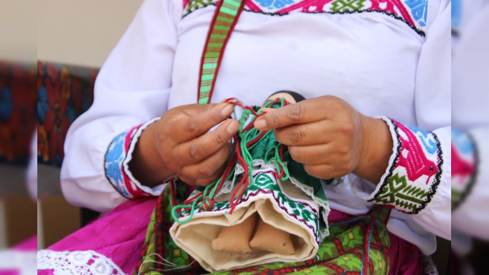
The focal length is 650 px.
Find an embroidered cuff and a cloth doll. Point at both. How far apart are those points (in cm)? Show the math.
Embroidered cuff: pixel (410, 169), depth ≈ 66.4 cm
Cloth doll: pixel (254, 203), depth ≈ 62.3 cm
Difference across the image ≈ 16.3 cm
Depth difference = 66.4 − 62.3 = 4.1 cm
Total distance = √(difference across the image² + depth difference²) = √(16.3² + 4.1²) = 16.8 cm
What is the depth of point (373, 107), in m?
0.774
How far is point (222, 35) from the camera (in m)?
0.817
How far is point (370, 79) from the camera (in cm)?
76.5
